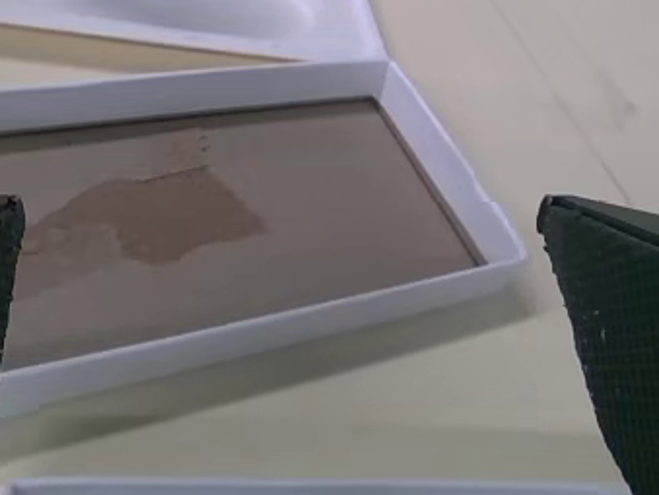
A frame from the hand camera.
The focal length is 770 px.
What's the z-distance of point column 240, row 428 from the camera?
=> About 18.4 centimeters.
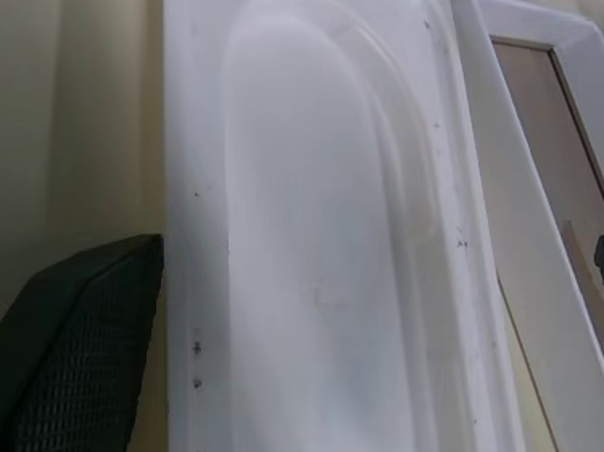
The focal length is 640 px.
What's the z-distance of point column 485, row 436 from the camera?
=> About 14.5 centimeters.
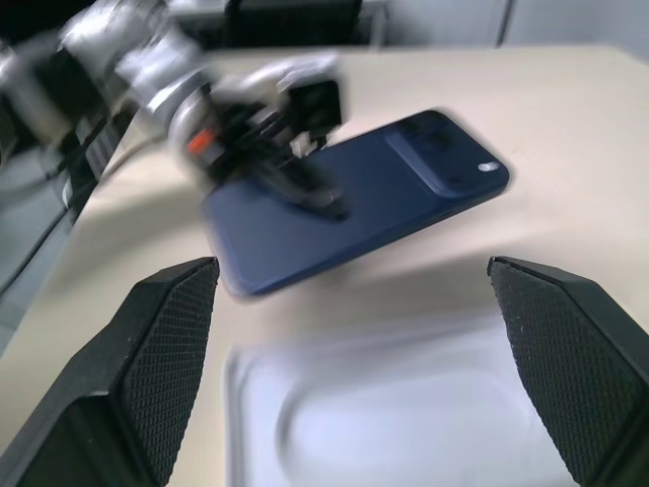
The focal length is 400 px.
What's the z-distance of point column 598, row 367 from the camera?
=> About 6.3 centimeters.
